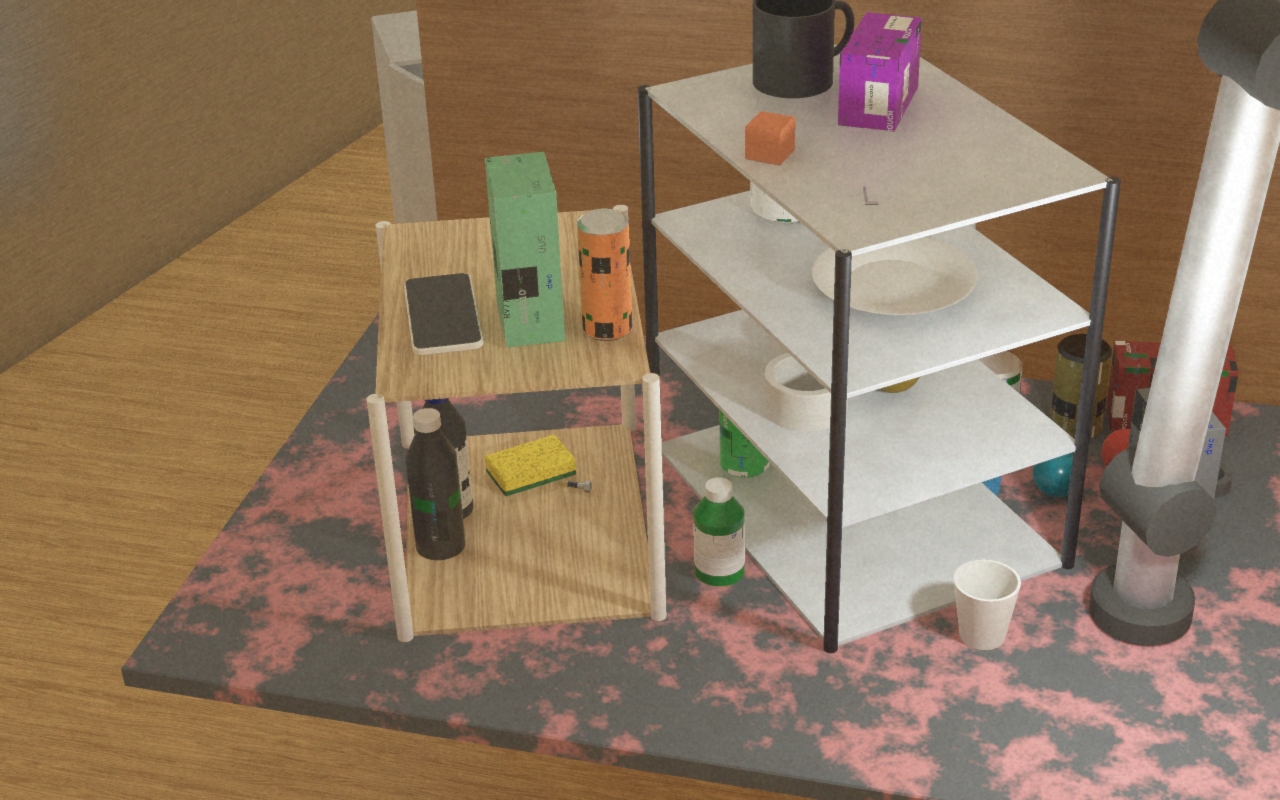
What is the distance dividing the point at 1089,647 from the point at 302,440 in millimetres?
1016

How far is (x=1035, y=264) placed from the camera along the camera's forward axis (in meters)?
2.710

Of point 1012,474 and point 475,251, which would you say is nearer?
point 475,251

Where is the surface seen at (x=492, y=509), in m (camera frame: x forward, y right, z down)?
(2.291, -0.177, 0.132)

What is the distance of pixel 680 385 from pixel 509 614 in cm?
51.1

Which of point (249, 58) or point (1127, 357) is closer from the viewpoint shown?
point (1127, 357)

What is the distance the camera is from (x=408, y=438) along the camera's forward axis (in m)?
2.407

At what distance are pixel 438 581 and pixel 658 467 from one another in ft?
1.095

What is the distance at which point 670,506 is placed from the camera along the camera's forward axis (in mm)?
2296

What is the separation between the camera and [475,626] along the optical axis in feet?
6.925

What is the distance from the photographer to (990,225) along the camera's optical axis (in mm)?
2695

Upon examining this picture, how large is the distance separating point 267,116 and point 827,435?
2866 millimetres

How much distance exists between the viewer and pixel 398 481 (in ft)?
7.729

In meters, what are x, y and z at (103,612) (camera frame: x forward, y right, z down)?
(3.401, -0.958, 0.379)

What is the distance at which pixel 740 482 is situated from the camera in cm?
232.3

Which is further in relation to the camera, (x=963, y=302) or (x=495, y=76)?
(x=495, y=76)

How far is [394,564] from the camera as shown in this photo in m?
2.042
